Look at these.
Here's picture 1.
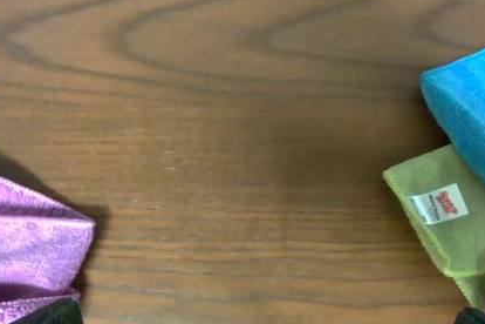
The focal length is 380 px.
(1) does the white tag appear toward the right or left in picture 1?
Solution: Right
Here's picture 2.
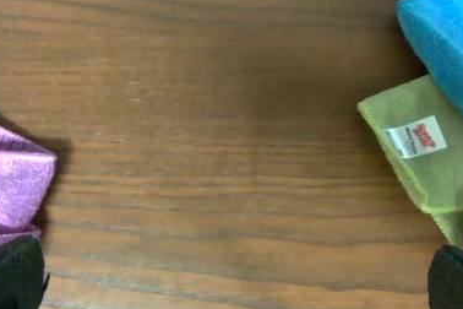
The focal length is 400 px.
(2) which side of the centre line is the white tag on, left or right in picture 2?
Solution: Right
